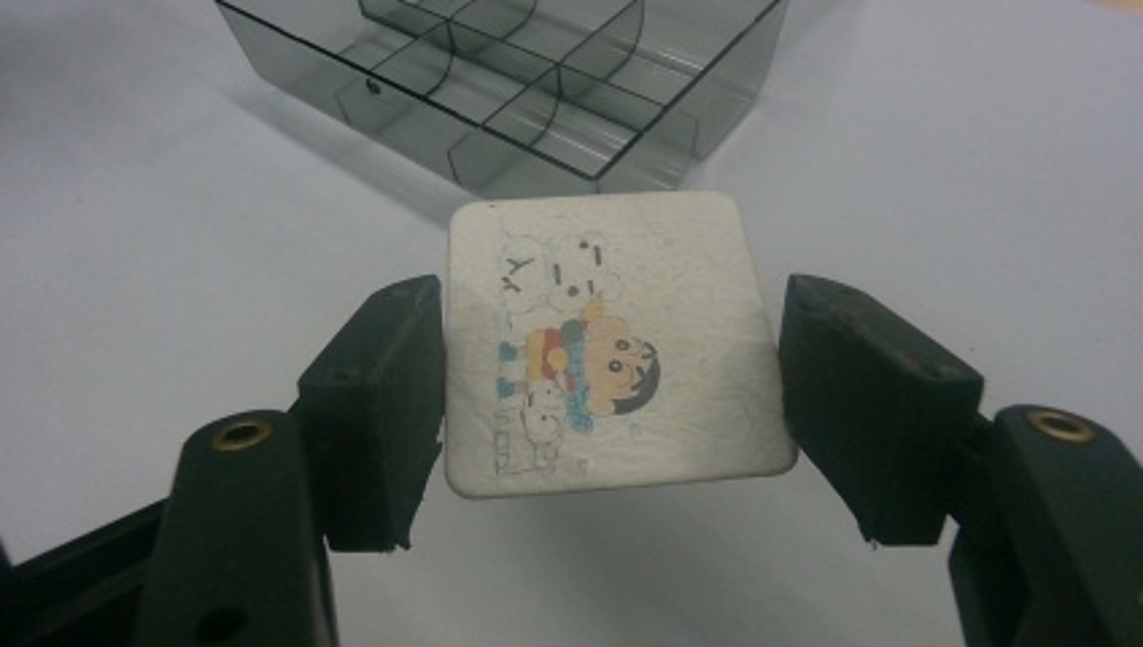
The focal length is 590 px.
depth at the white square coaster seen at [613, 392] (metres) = 0.089
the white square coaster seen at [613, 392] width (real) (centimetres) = 5.1
